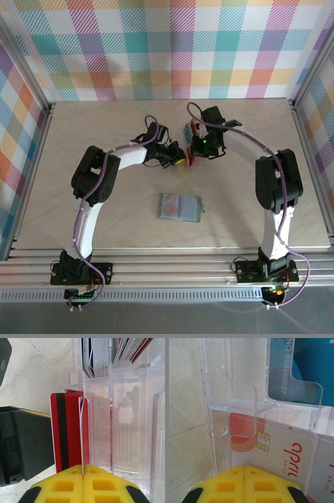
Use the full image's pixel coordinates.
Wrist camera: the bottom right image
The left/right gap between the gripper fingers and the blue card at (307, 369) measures 1.2 in to the right.
